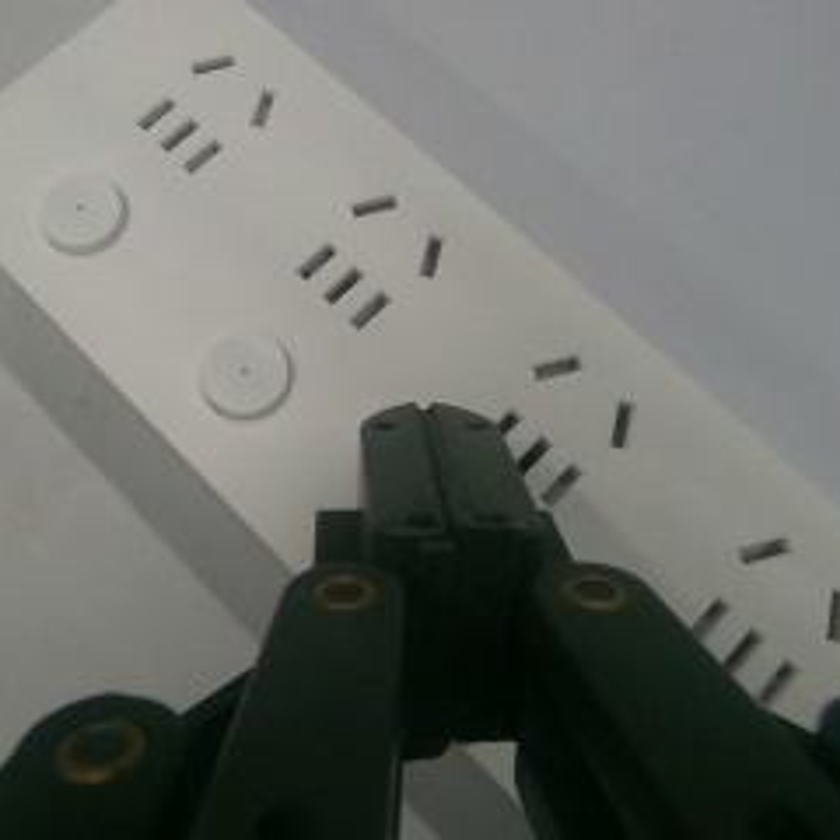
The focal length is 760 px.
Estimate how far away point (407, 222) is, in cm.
12.9
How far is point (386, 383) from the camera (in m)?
0.123
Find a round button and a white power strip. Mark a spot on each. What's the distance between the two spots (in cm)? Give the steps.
Round button: pixel (246, 365), depth ~ 12.3 cm
White power strip: pixel (257, 253), depth ~ 12.9 cm
Difference in the image plane ~ 2.0 cm
Depth difference = 12.9 - 12.3 = 0.6 cm
Total distance = sqrt(difference in the image plane**2 + depth difference**2) = sqrt(2.0**2 + 0.6**2) = 2.1 cm
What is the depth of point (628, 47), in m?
0.175
